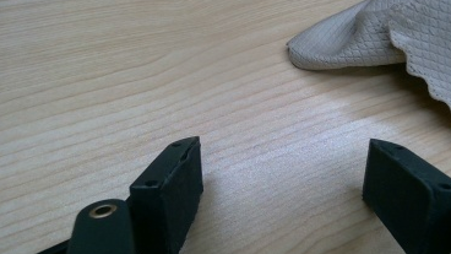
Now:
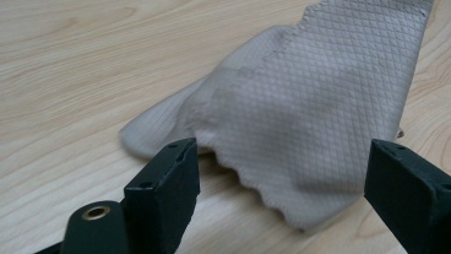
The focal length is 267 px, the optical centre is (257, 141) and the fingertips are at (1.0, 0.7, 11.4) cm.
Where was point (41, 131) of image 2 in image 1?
[213, 41]
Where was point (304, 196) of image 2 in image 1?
out of view
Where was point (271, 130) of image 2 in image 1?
out of view
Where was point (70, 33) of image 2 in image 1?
out of view
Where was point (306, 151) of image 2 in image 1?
out of view
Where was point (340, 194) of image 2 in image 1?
out of view
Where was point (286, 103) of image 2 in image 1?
out of view
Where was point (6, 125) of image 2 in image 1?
[185, 34]
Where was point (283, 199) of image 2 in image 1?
out of view
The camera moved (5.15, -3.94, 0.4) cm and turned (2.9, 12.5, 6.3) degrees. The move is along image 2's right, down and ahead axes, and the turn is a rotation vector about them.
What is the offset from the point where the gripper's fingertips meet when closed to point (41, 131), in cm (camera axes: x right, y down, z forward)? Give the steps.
Match in image 1: (213, 41)
Lens distortion: small
Without the rotation = (213, 41) rotated by (-2.9, -12.5, -6.3) degrees = (141, 59)
Parallax in x = 141 - 41 = 100 px
Pixels from centre = 141 - 257 = -116 px
Depth = (focal length * move right - pixels from centre * move ahead) / parallax = (267 * 5.15 - (-116) * 0.4) / 100 = (1375.05 - (-46.4)) / 100 = 1421.45 / 100 = 14.2 cm
Right of the camera = (x - centre x) * depth / focal length = (41 - 257) * 14.2 / 267 = -11.5 cm
Down from the camera = (y - centre y) * depth / focal length = (131 - 141) * 14.2 / 267 = -0.5 cm
From the fingertips = (right, down, depth) - fingertips = (-11.5, -0.5, 14.2) - (1.0, 0.7, 11.4) = (-12.5, -1.2, 2.8) cm
Between the fingers? no
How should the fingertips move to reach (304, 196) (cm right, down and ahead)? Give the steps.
Match in image 1: out of view, so can't triangulate
Estimated depth: about 12.3 cm
Right of the camera = (x - centre x) * depth / focal length = (304 - 257) * 12.3 / 267 = 2.2 cm
Down from the camera = (y - centre y) * depth / focal length = (196 - 141) * 12.3 / 267 = 2.5 cm
From the fingertips = (right, down, depth) - fingertips = (2.2, 2.5, 12.3) - (1.0, 0.7, 11.4) = (1.2, 1.8, 0.9) cm
Between the fingers? no
